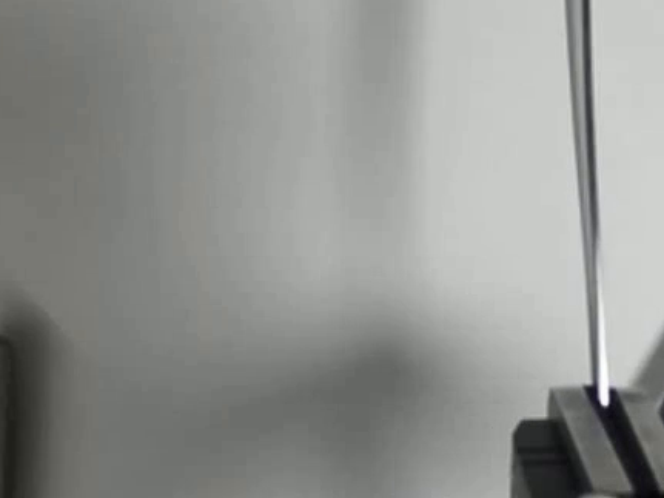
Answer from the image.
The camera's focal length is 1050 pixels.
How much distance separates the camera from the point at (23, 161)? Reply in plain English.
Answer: In this image, the depth of the point at (23, 161) is roughly 24.2 cm.
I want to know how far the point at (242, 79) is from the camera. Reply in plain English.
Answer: Along the camera's viewing axis, the point at (242, 79) is 23.5 cm out.
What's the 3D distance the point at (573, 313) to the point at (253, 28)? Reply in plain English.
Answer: The distance of the point at (573, 313) from the point at (253, 28) is about 9.3 cm.
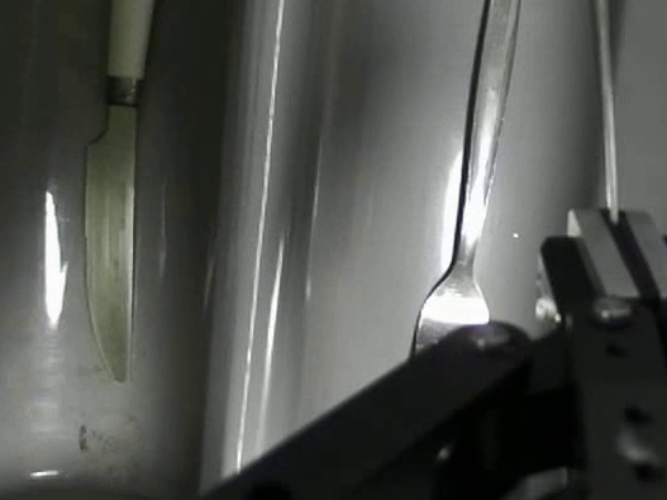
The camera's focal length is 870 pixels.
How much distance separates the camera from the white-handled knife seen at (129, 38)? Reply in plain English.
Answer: In this image, the depth of the white-handled knife seen at (129, 38) is roughly 29.7 cm.
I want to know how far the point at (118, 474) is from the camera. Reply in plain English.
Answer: Along the camera's viewing axis, the point at (118, 474) is 32.9 cm out.
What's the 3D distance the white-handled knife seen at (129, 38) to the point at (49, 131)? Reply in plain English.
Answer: The distance of the white-handled knife seen at (129, 38) from the point at (49, 131) is about 4.1 cm.
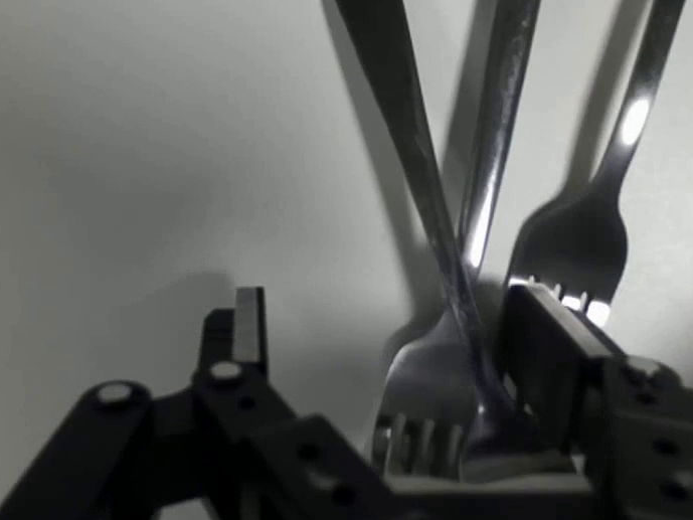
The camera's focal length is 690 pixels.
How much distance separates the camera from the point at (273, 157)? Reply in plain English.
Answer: In this image, the depth of the point at (273, 157) is roughly 17.5 cm.
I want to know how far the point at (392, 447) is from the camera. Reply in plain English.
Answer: Along the camera's viewing axis, the point at (392, 447) is 18.0 cm out.
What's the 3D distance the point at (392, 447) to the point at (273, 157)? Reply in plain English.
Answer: The distance of the point at (392, 447) from the point at (273, 157) is about 8.0 cm.
